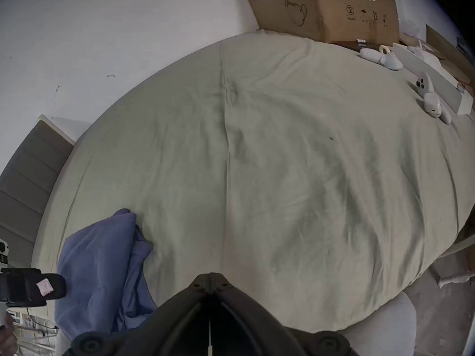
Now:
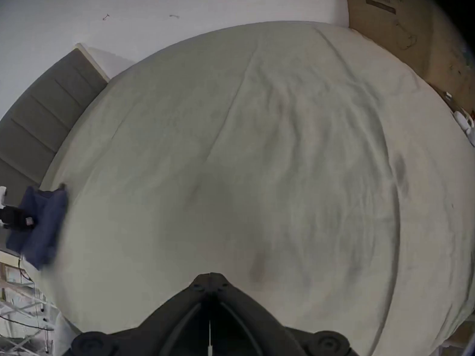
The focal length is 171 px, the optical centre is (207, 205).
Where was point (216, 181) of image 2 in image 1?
[119, 205]
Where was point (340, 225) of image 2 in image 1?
[176, 206]
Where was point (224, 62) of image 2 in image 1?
[139, 115]
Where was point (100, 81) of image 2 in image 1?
[67, 145]
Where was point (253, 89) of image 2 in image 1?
[147, 134]
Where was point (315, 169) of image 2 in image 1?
[166, 177]
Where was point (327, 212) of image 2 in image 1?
[169, 201]
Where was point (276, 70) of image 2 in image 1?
[166, 110]
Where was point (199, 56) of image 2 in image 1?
[128, 112]
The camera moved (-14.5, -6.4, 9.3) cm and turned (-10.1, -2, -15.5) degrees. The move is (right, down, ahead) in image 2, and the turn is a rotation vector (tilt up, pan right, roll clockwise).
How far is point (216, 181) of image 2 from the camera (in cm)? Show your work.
Match in image 1: (119, 205)
Lens distortion: too large to triangulate
Estimated depth ≈ 18.4 cm
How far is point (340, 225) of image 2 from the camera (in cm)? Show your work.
Match in image 1: (176, 206)
Lens distortion: too large to triangulate
Estimated depth ≈ 12.1 cm
